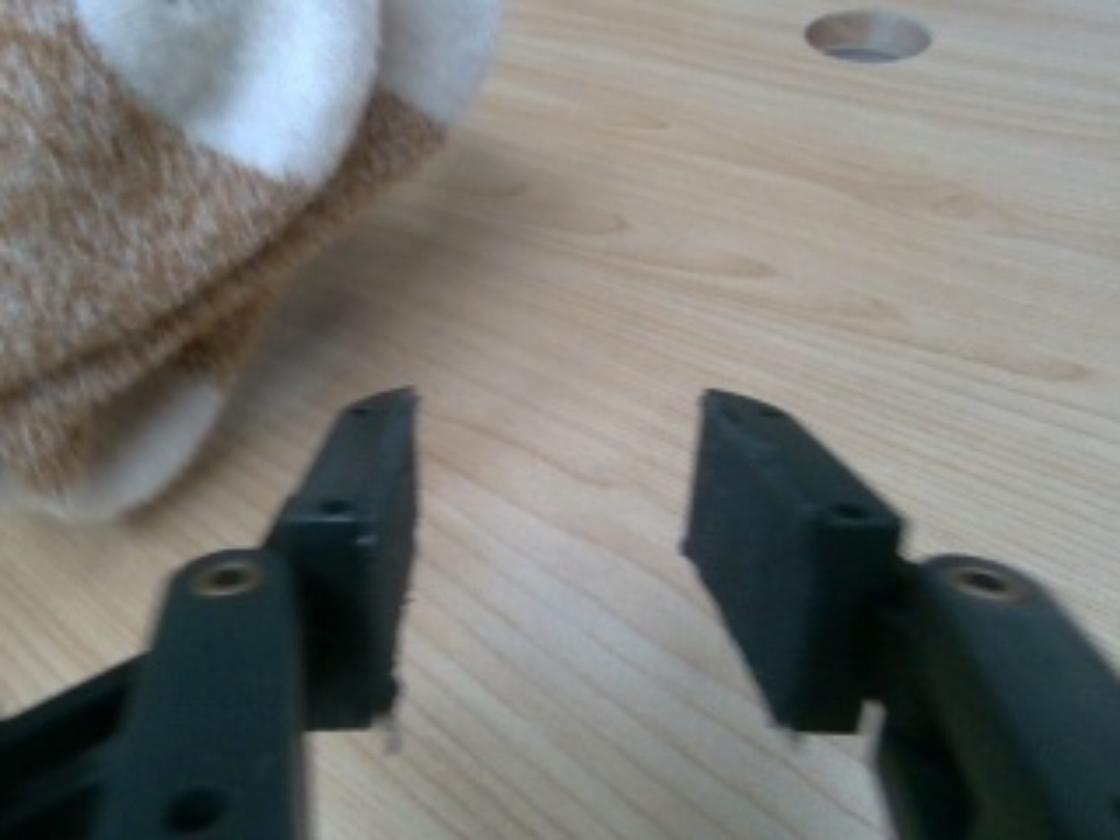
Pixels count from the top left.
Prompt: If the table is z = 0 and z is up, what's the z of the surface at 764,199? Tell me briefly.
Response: Relative to the table, the height of the surface at 764,199 is 0.0cm.

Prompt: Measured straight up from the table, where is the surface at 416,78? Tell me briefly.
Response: Measured up from the table, the surface at 416,78 is at 7.3cm.

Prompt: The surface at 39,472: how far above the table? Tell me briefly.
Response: Relative to the table, the height of the surface at 39,472 is 3.7cm.

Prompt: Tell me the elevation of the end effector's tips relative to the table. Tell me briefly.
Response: The tool tip's height over the table is 6.6cm.

